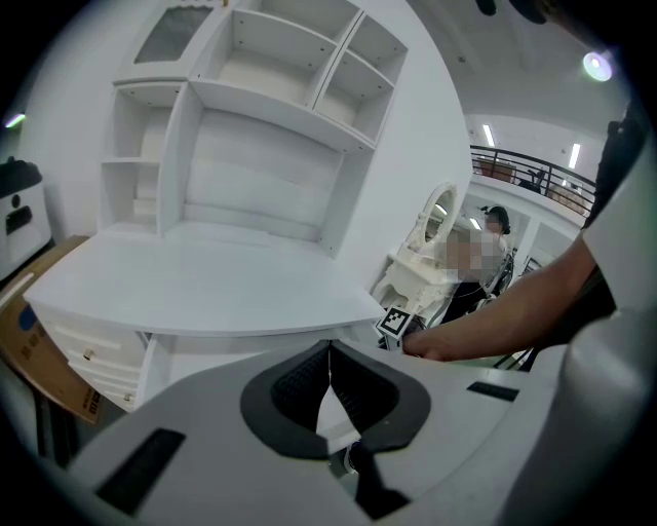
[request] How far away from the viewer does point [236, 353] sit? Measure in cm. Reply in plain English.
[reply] Seen from the camera, point [236, 353] lies at a depth of 31 cm.
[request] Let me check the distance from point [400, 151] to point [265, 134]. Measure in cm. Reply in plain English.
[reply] The distance from point [400, 151] to point [265, 134] is 83 cm.
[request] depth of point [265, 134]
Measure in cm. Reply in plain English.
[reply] The camera depth at point [265, 134] is 54 cm.
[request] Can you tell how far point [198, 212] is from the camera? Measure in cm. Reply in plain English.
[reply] From the look of it, point [198, 212] is 56 cm from the camera.
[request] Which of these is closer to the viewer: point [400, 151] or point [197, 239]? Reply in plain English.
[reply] Of point [400, 151] and point [197, 239], the shallower in depth is point [197, 239].
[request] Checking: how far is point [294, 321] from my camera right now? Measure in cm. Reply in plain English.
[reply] Seen from the camera, point [294, 321] lies at a depth of 31 cm.
